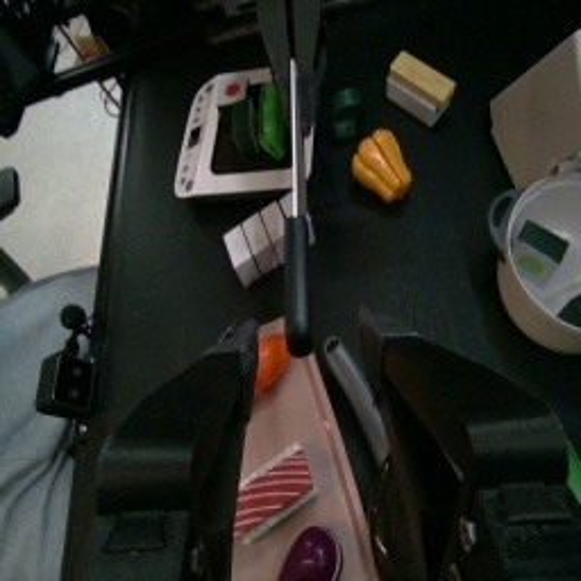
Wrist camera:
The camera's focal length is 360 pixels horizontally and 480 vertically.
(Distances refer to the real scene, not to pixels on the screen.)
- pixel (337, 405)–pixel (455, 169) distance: 228 mm.
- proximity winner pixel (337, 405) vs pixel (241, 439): Pixel (241, 439).
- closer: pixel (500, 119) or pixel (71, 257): Pixel (500, 119).
